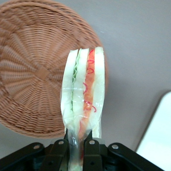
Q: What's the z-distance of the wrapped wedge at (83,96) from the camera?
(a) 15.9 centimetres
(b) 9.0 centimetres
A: a
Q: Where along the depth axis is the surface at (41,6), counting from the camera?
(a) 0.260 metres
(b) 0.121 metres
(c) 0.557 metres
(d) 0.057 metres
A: a
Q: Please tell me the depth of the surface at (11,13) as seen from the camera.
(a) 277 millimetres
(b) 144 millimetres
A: a
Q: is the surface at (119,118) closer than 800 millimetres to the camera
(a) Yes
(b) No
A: a
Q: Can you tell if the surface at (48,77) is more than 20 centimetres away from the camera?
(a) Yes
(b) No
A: a
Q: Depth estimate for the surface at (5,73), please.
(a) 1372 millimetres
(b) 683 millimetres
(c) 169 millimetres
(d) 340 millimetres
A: d
